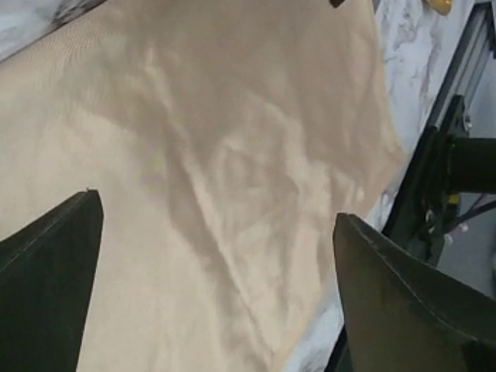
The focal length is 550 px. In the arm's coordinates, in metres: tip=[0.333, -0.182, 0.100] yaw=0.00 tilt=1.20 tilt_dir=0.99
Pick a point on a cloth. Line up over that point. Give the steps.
Cloth: pixel (216, 99)
Going straight down, the gripper lands at: (35, 212)
Error right in the picture: about 0.104 m
Error up in the picture: about 0.050 m
Picture right, in the arm's axes = (cos(yaw), sin(yaw)) = (cos(0.00), sin(0.00)) = (1.000, 0.000)
Picture up, in the arm's axes = (-sin(yaw), cos(yaw)) = (0.000, 1.000)
Move = error right * picture right + error up * picture up = 0.104 * (1.000, 0.000) + 0.050 * (0.000, 1.000) = (0.104, 0.050) m
Target = tip + move = (0.333, -0.182) + (0.104, 0.050) = (0.437, -0.132) m
Length of the move = sqrt(0.104^2 + 0.050^2) = 0.115 m
Lined up already (within 0.02 m)? 0.115 >= 0.02, so no
